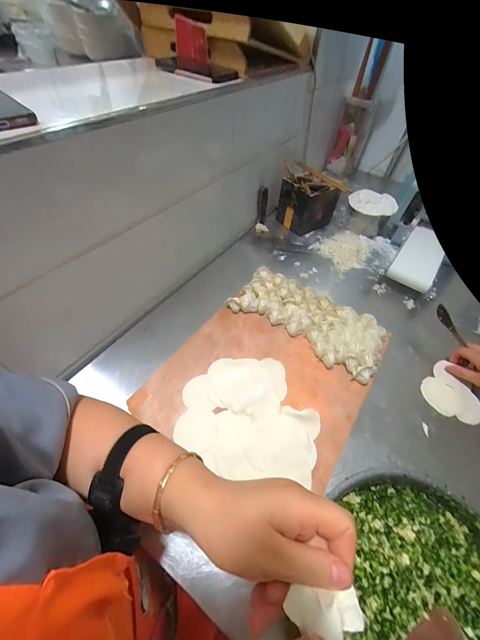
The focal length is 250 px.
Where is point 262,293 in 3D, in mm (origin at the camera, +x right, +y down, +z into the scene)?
(55, -63, 601)

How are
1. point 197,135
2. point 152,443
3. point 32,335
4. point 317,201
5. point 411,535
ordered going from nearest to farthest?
point 152,443 < point 411,535 < point 32,335 < point 197,135 < point 317,201

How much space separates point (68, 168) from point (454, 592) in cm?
74.5

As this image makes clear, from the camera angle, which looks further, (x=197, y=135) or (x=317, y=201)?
(x=317, y=201)

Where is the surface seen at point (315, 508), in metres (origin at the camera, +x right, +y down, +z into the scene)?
(0.057, 0.143, 0.190)

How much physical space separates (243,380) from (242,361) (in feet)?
0.136

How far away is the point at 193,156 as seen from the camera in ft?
2.346

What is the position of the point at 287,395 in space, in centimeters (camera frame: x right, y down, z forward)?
(9.1, 14.5, 48.3)

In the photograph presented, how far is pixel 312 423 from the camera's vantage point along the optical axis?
1.469 feet

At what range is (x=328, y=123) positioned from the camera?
102.6 cm

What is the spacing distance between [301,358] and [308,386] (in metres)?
0.063

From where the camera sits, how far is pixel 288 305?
23.32 inches

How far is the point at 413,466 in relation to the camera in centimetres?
45.4

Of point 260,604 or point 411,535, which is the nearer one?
point 260,604

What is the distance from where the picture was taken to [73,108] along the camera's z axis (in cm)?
46.4

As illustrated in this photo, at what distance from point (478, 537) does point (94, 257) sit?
2.233 ft

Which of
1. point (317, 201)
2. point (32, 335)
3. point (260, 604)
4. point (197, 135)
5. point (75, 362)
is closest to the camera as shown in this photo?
point (260, 604)

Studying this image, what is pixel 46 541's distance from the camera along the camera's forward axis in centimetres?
16.7

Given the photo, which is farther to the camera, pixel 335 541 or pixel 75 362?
pixel 75 362

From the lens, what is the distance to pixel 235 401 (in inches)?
18.29

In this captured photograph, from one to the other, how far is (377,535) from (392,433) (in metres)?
0.190

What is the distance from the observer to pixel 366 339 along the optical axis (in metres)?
0.544

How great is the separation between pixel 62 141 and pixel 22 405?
309mm
